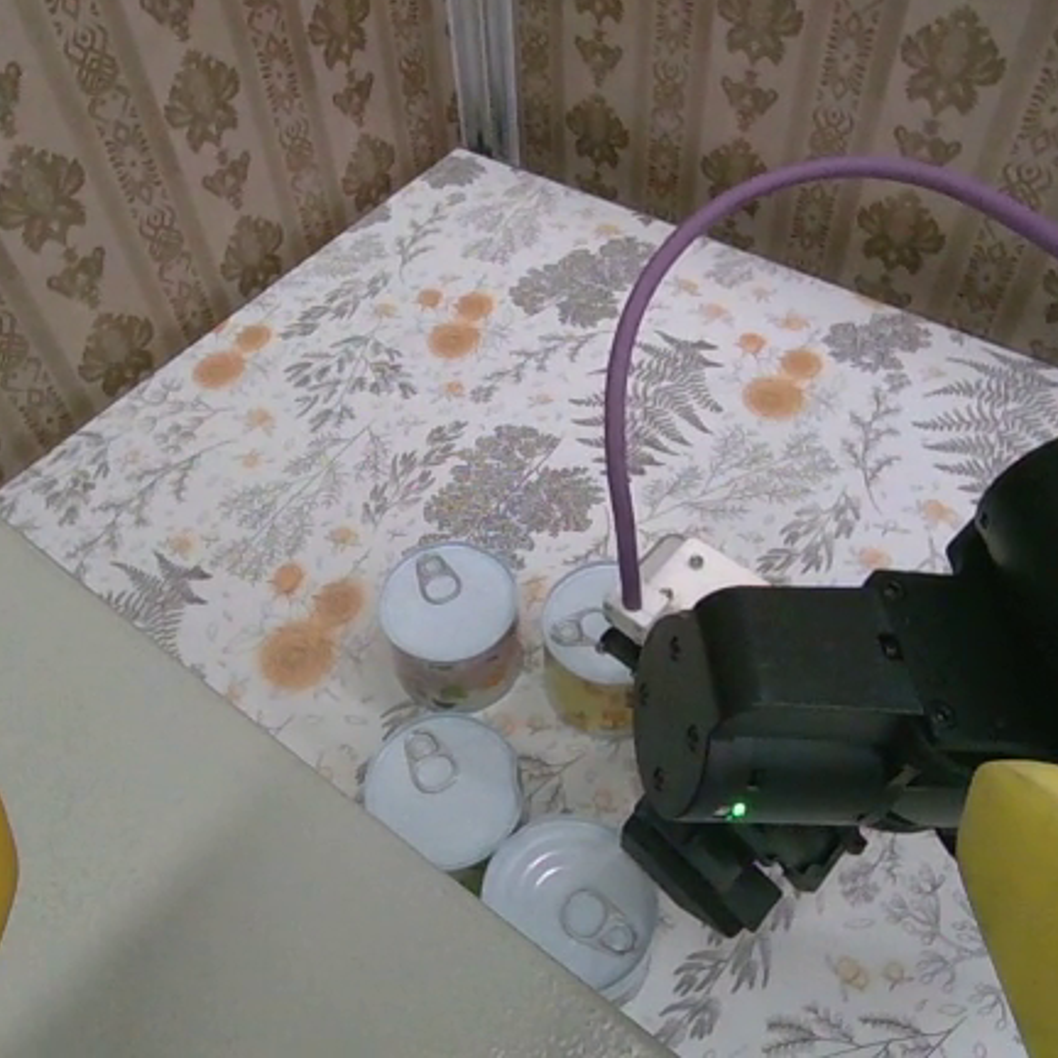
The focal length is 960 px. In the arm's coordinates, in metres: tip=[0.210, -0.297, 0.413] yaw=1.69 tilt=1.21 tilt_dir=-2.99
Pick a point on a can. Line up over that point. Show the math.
Can: at (449, 598)
Spot straight below the gripper: (510, 961)
Offset right in the image ≈ -0.039 m
Offset up in the image ≈ 0.261 m
Image right, in the arm's axes = (cos(yaw), sin(yaw)) = (cos(1.69), sin(1.69)) = (-0.119, 0.993)
Image up, in the arm's axes = (-sin(yaw), cos(yaw)) = (-0.993, -0.119)
Move = offset right × image right + offset up × image up = -0.039 × (-0.119, 0.993) + 0.261 × (-0.993, -0.119) = (-0.255, -0.070) m
New position = tip + move = (0.210, -0.297) + (-0.255, -0.070) = (-0.045, -0.367) m
Distance to move = √((-0.255)² + (-0.070)²) = 0.264 m
Lined up before moving (within 0.02 m)? 0.264 ≥ 0.02, so no
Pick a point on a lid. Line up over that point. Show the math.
Lid: at (444, 787)
Spot straight below the gripper: (510, 961)
Offset right in the image ≈ -0.042 m
Offset up in the image ≈ 0.157 m
Image right, in the arm's axes = (cos(yaw), sin(yaw)) = (cos(1.69), sin(1.69)) = (-0.119, 0.993)
Image up, in the arm's axes = (-sin(yaw), cos(yaw)) = (-0.993, -0.119)
Move = offset right × image right + offset up × image up = -0.042 × (-0.119, 0.993) + 0.157 × (-0.993, -0.119) = (-0.151, -0.060) m
New position = tip + move = (0.210, -0.297) + (-0.151, -0.060) = (0.059, -0.357) m
Distance to move = √((-0.151)² + (-0.060)²) = 0.162 m
Lined up before moving (within 0.02 m)? 0.162 ≥ 0.02, so no
